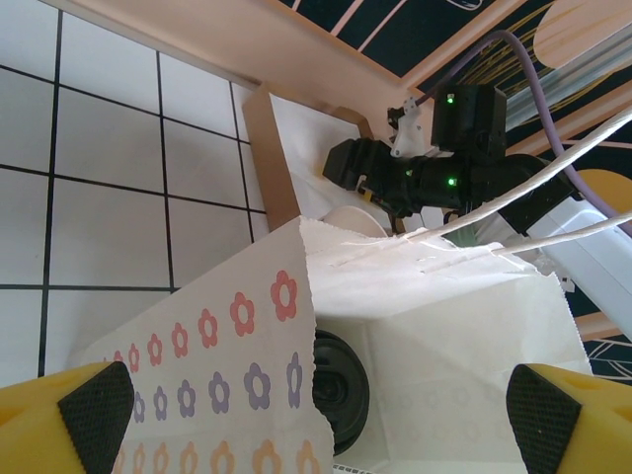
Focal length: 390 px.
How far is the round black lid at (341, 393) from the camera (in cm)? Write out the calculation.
True size ≈ 7.9 cm
Opposite edges: (341, 339), (341, 453)
Apparent size = 453 − 339 = 114 px
Depth = focal length × true size ÷ apparent size = 390 × 7.9 ÷ 114 = 27.0 cm
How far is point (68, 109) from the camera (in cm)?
36.5
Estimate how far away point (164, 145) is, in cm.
42.1
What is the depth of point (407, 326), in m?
0.32
